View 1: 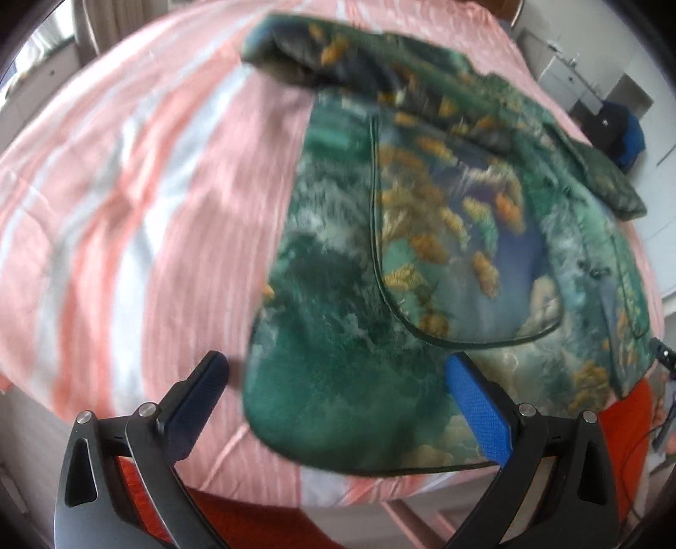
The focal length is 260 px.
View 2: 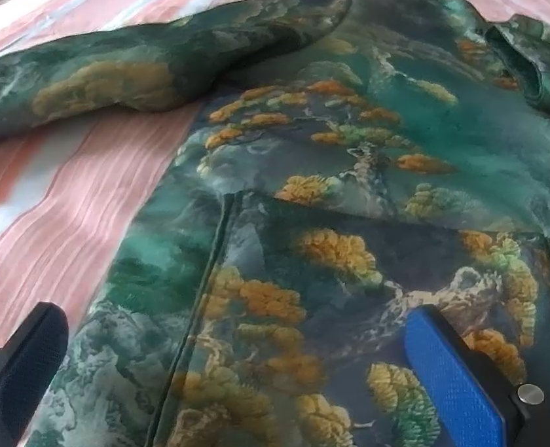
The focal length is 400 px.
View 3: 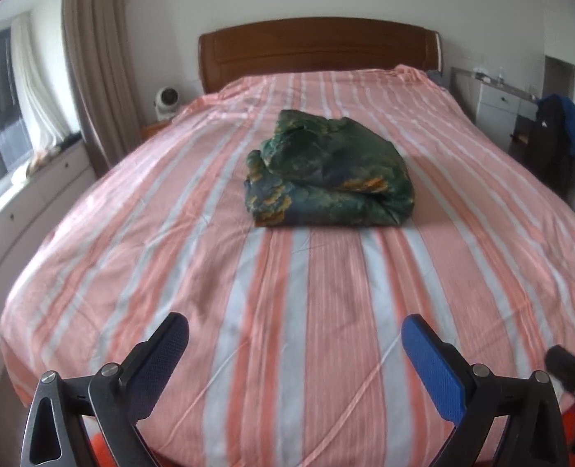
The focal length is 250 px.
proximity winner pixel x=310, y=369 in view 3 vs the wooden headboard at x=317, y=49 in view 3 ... Pixel x=310, y=369 in view 3.
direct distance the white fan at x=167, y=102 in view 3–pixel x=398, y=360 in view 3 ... 2.23 m.
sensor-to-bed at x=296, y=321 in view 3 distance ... 0.26 m.
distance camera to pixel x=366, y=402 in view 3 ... 0.18 m.
